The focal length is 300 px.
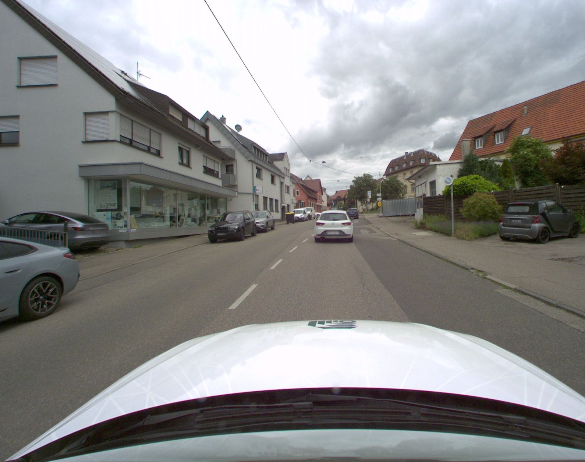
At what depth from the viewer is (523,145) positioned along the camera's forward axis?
19776mm

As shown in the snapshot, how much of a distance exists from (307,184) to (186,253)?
64958mm

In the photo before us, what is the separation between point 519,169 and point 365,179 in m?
58.6

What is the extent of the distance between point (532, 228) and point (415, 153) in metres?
71.2

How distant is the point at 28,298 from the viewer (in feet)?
17.3

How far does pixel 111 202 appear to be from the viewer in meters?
15.5

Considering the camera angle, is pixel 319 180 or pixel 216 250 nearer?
pixel 216 250

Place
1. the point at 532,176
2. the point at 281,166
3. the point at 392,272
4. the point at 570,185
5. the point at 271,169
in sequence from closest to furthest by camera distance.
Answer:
the point at 392,272, the point at 570,185, the point at 532,176, the point at 271,169, the point at 281,166

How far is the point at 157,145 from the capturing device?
18031mm

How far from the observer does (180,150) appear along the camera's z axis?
71.4ft

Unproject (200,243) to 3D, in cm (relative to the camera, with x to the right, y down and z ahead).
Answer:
(-465, 58, 1614)

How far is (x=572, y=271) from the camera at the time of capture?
562cm

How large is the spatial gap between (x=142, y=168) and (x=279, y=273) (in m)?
10.3

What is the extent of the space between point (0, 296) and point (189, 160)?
1786cm

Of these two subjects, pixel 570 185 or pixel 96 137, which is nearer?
pixel 570 185

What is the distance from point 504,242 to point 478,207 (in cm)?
324

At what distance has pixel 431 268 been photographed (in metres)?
7.09

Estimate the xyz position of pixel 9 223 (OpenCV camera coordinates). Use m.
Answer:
(-10.94, -0.37, 13.07)

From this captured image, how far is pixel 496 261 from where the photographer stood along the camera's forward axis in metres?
7.19

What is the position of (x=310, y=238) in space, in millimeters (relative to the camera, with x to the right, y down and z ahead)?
(984, 375, 14880)

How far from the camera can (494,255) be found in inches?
312

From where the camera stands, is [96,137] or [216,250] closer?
[216,250]

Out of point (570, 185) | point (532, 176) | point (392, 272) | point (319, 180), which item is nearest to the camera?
point (392, 272)
